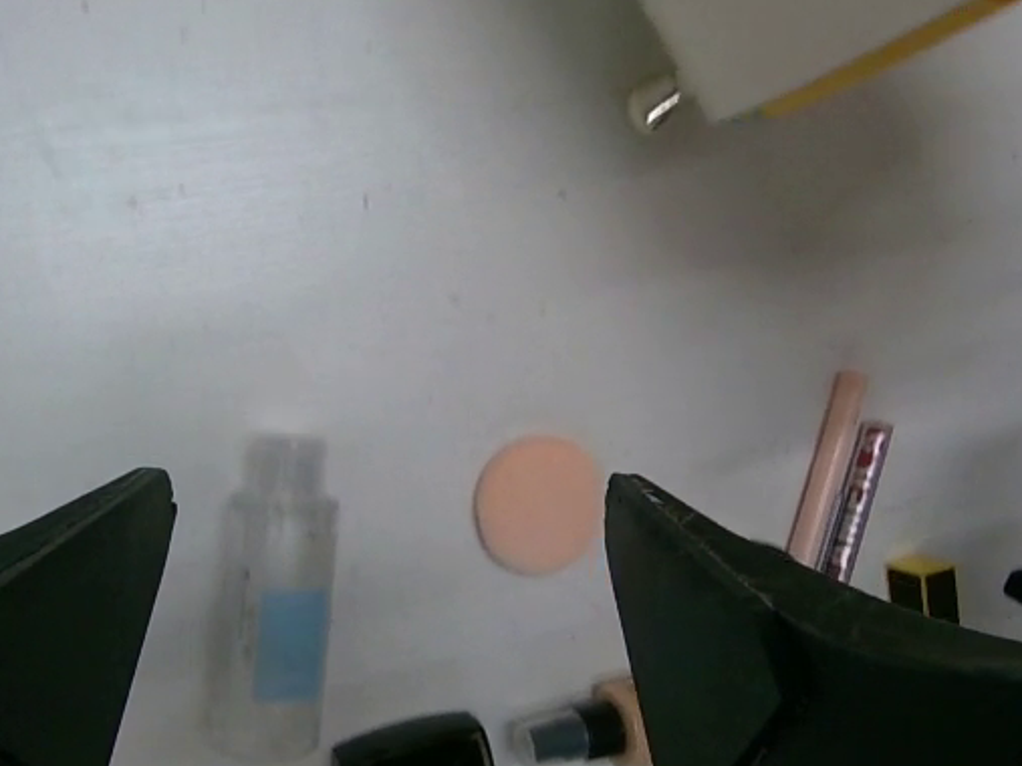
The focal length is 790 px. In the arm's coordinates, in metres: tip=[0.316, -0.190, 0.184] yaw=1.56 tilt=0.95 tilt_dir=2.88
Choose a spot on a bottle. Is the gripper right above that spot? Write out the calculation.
Bottle: at (271, 595)
Spot straight below the gripper: (266, 454)
Offset right in the picture ≈ 0.001 m
Offset up in the picture ≈ -0.049 m
Picture right, in the arm's axes = (cos(yaw), sin(yaw)) = (cos(1.56), sin(1.56)) = (0.011, 1.000)
Picture up, in the arm's axes = (-sin(yaw), cos(yaw)) = (-1.000, 0.011)
Move = offset right × picture right + offset up × picture up = 0.001 × (0.011, 1.000) + (-0.049) × (-1.000, 0.011) = (0.049, 0.000) m
Target = tip + move = (0.316, -0.190) + (0.049, 0.000) = (0.365, -0.190) m
Distance to move = √(0.049² + 0.000²) = 0.049 m
Lined up (within 0.02 m)? 0.049 ≥ 0.02, so no
